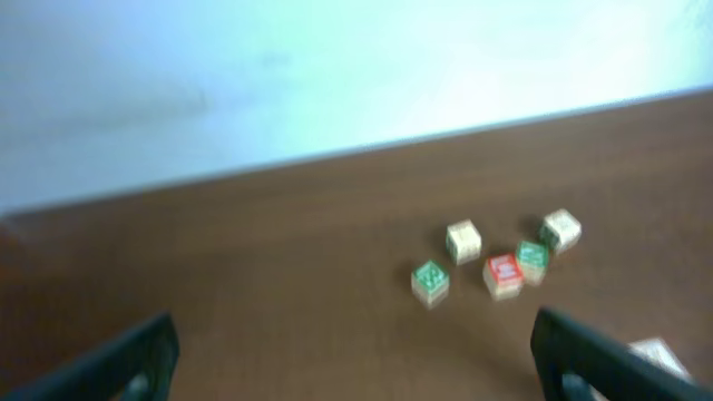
[request] depth from camera for the green-faced cube near [429, 277]
[reply] 39.2 cm.
[request] Please say whether the green-faced cube near [429, 277] lies to the right of the robot's hand.
[reply] Yes.
[request] The red-faced cube near [504, 276] on the left side of the tool?
[reply] No.
[request] After going 36 cm forward, am I still short of the red-faced cube near [504, 276]?
[reply] No.
